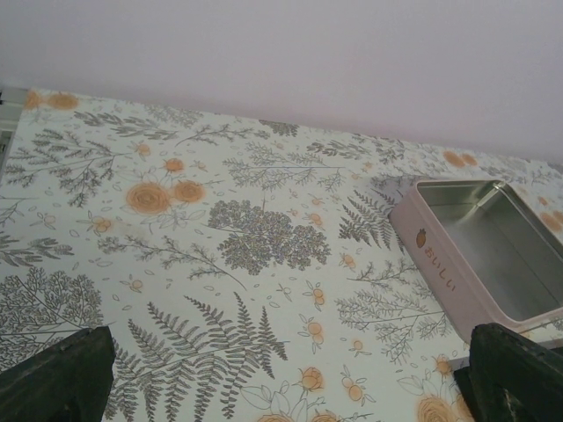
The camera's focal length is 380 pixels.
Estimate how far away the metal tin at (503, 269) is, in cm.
44.8
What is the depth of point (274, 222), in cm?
40.1
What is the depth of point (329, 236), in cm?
41.6
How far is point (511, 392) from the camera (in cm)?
7.9
